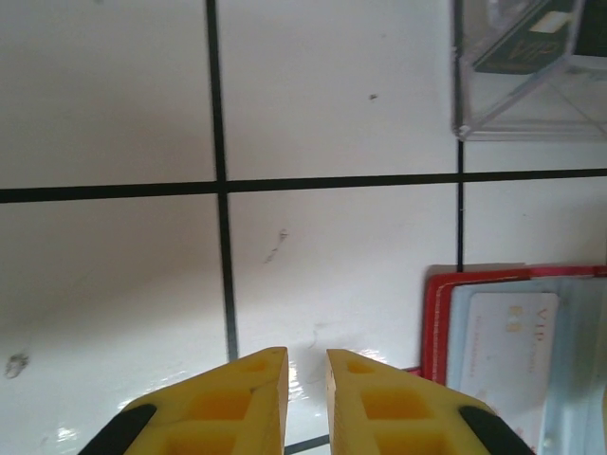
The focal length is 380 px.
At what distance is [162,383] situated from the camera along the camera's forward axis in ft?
0.404

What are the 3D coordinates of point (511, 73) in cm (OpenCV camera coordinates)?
(9.0, -6.7, 15.9)

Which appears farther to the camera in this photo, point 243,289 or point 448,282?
point 448,282

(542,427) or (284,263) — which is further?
(542,427)

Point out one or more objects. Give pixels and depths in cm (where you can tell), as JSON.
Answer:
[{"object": "dark card", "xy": [526, 43], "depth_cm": 13.9}, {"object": "clear plastic tray", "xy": [503, 119]}]

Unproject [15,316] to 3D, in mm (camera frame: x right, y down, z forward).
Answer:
(-83, 25, 107)

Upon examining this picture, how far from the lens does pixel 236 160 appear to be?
4.93 inches

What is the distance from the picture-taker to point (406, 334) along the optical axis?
0.155 meters

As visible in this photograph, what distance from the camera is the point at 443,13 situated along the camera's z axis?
14.8cm

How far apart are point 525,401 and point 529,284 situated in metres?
0.056

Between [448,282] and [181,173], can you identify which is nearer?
[181,173]

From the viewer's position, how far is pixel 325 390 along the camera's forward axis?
14.4cm

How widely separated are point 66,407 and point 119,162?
77mm

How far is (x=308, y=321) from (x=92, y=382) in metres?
0.073

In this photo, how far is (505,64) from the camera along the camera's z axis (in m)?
0.152

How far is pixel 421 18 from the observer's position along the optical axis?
14.5 centimetres

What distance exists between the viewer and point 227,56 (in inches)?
4.77

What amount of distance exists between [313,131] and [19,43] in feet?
0.292
